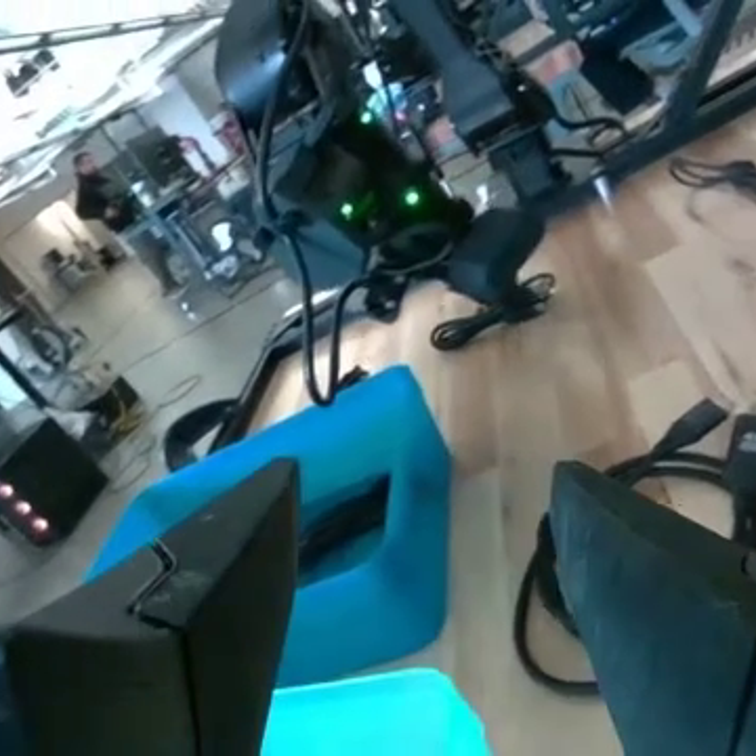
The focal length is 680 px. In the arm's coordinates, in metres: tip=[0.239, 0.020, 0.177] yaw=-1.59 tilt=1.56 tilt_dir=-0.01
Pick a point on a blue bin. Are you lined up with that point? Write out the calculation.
Blue bin: at (368, 610)
Where the gripper would land if lowered vertically: below the image
Gap right in the image ≈ -0.093 m
Gap up in the image ≈ 0.162 m
Image right, in the arm's axes = (cos(yaw), sin(yaw)) = (cos(-1.59), sin(-1.59)) = (-0.019, -1.000)
Image up, in the arm's axes = (-sin(yaw), cos(yaw)) = (1.000, -0.019)
Move = gap right × image right + gap up × image up = -0.093 × (-0.019, -1.000) + 0.162 × (1.000, -0.019) = (0.164, 0.090) m
Target = tip + move = (0.239, 0.020) + (0.164, 0.090) = (0.403, 0.110) m
Length of the move = √(0.164² + 0.090²) = 0.187 m
Lined up (within 0.02 m)? 0.187 ≥ 0.02, so no
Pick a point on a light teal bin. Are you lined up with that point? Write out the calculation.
Light teal bin: at (383, 715)
Where the gripper would land if lowered vertically: below the image
Gap right in the image ≈ -0.082 m
Gap up in the image ≈ 0.091 m
Image right, in the arm's axes = (cos(yaw), sin(yaw)) = (cos(-1.59), sin(-1.59)) = (-0.019, -1.000)
Image up, in the arm's axes = (-sin(yaw), cos(yaw)) = (1.000, -0.019)
Move = gap right × image right + gap up × image up = -0.082 × (-0.019, -1.000) + 0.091 × (1.000, -0.019) = (0.093, 0.080) m
Target = tip + move = (0.239, 0.020) + (0.093, 0.080) = (0.332, 0.100) m
Length of the move = √(0.093² + 0.080²) = 0.123 m
Lined up (within 0.02 m)? 0.123 ≥ 0.02, so no
